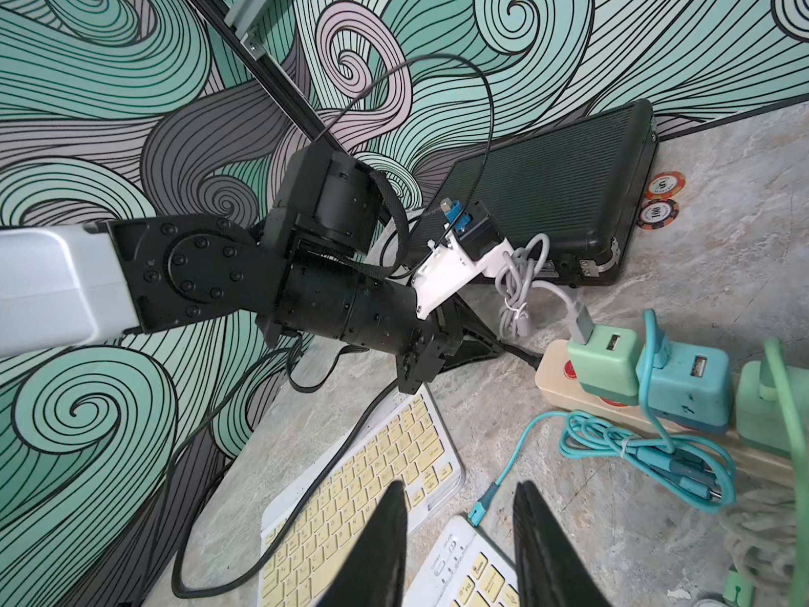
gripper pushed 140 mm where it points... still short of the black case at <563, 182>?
yes
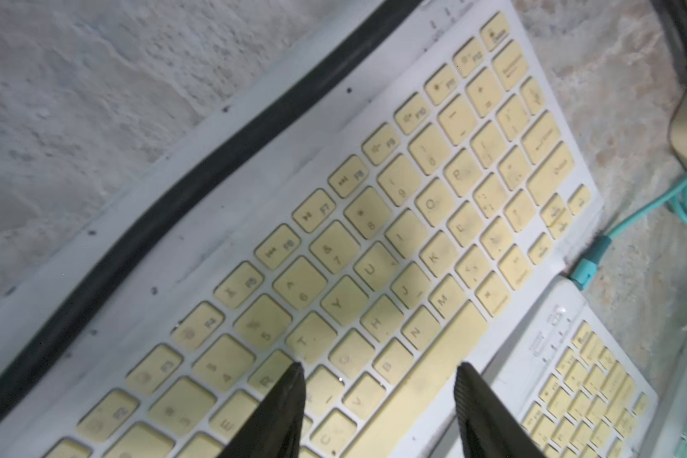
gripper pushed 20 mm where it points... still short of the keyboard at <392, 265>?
yes
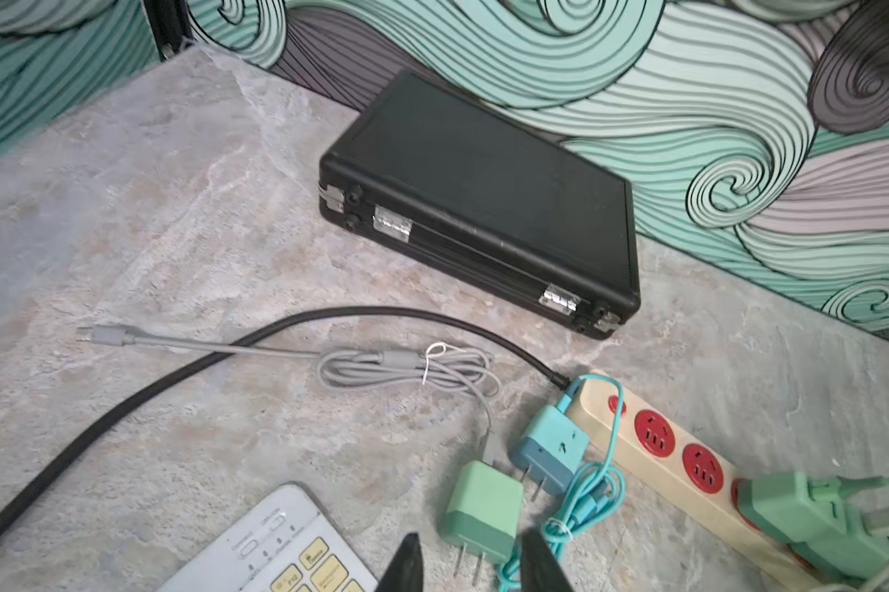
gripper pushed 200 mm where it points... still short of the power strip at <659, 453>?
no
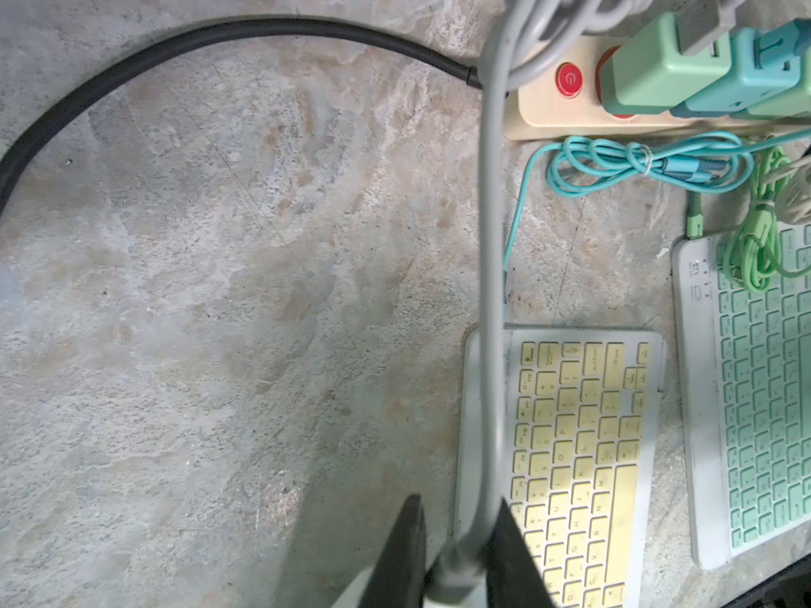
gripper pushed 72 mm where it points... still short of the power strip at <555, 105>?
yes
